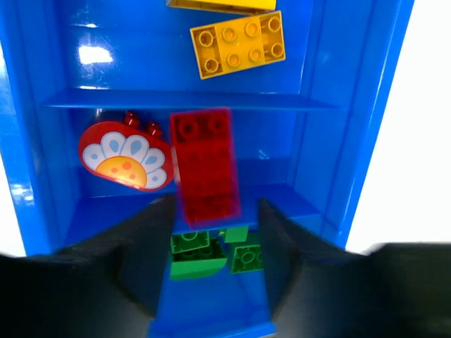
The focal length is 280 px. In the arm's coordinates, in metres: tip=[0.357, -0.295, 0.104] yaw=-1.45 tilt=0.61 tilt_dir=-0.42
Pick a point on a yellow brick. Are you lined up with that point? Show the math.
Yellow brick: pixel (237, 45)
Going straight down, the gripper lands at: (214, 202)
Gap right in the image ≈ 0.036 m
Gap up in the image ≈ 0.082 m
Image right, in the arm's axes = (cos(yaw), sin(yaw)) = (cos(-1.45), sin(-1.45)) = (0.121, -0.993)
Image up, in the arm's axes = (-sin(yaw), cos(yaw)) = (0.993, 0.121)
Move = gap right × image right + gap up × image up = 0.036 × (0.121, -0.993) + 0.082 × (0.993, 0.121) = (0.086, -0.026) m
New position = tip + move = (0.357, -0.295) + (0.086, -0.026) = (0.443, -0.321) m
Distance to move = √(0.086² + (-0.026)²) = 0.090 m
Lined up (within 0.02 m)? 0.090 ≥ 0.02, so no
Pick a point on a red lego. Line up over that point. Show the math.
Red lego: pixel (201, 134)
Going straight down, the gripper lands at: (214, 202)
Gap right in the image ≈ -0.004 m
Gap up in the image ≈ 0.037 m
Image right, in the arm's axes = (cos(yaw), sin(yaw)) = (cos(-1.45), sin(-1.45)) = (0.121, -0.993)
Image up, in the arm's axes = (-sin(yaw), cos(yaw)) = (0.993, 0.121)
Move = gap right × image right + gap up × image up = -0.004 × (0.121, -0.993) + 0.037 × (0.993, 0.121) = (0.036, 0.008) m
New position = tip + move = (0.357, -0.295) + (0.036, 0.008) = (0.393, -0.287) m
Distance to move = √(0.036² + 0.008²) = 0.037 m
Lined up already (within 0.02 m)? 0.037 ≥ 0.02, so no
